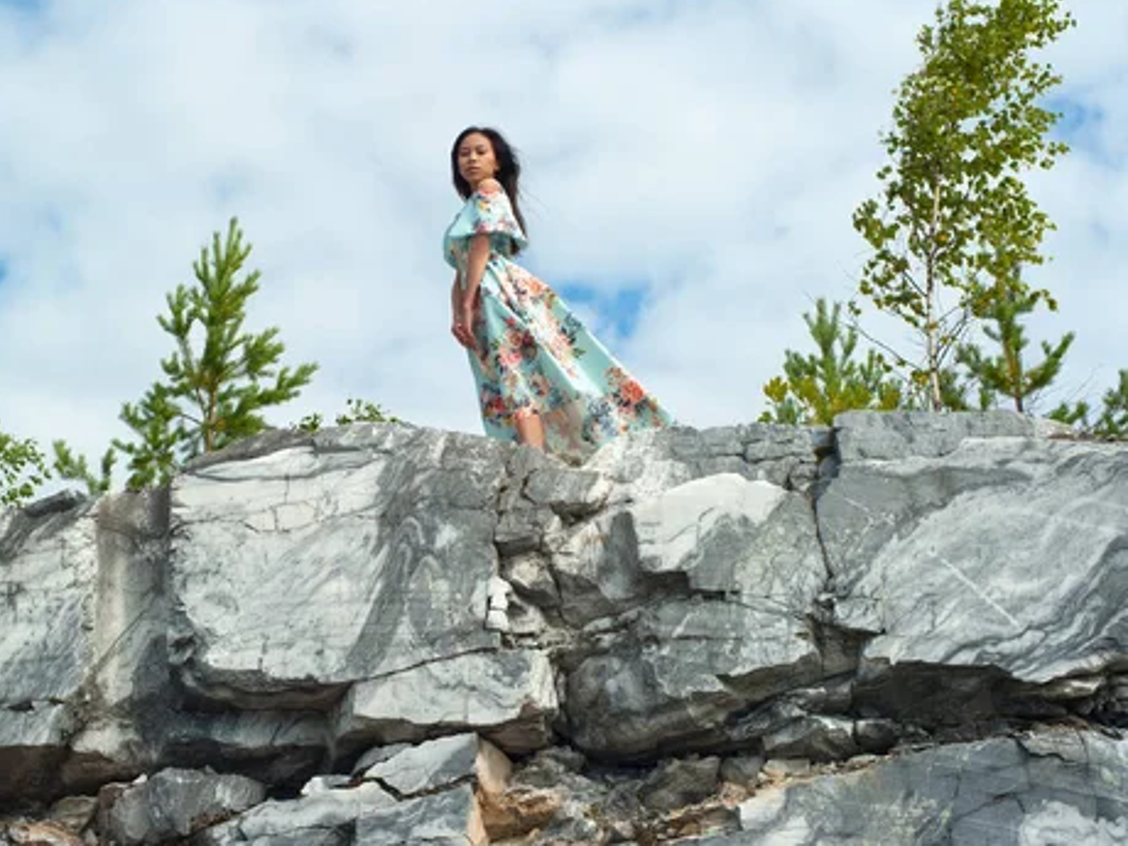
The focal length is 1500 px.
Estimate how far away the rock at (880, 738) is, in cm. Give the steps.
Edges: (854, 736), (901, 736)
True size ~ 17.1 cm
Size in pixels = 901 - 854 = 47 px
Distance = focal length * true size / size in pixels = 1500 * 17.1 / 47 = 545.7 cm
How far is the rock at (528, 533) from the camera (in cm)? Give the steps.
Edges: (494, 534), (562, 525)
True size ~ 27.4 cm
Size in pixels = sqrt((562 - 494)**2 + (534 - 525)**2) = 69 px
Distance = focal length * true size / size in pixels = 1500 * 27.4 / 69 = 595.7 cm
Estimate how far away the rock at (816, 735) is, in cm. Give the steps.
Edges: (761, 740), (855, 740)
True size ~ 34.1 cm
Size in pixels = 855 - 761 = 94 px
Distance = focal length * true size / size in pixels = 1500 * 34.1 / 94 = 544.1 cm
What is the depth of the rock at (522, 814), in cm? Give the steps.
Edges: (481, 818), (564, 802)
True size ~ 31.6 cm
Size in pixels = sqrt((564 - 481)**2 + (818 - 802)**2) = 85 px
Distance = focal length * true size / size in pixels = 1500 * 31.6 / 85 = 557.6 cm
